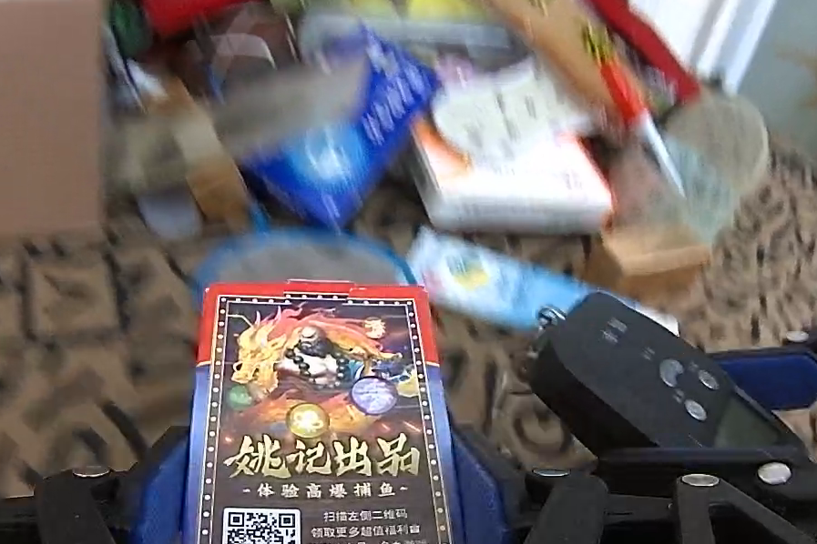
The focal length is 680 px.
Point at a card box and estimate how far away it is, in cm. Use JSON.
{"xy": [322, 448], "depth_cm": 13.3}
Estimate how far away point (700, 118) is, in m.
0.448
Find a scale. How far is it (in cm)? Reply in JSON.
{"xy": [646, 379], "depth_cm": 15.2}
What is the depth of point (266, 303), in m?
0.158
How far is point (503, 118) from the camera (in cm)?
37.3
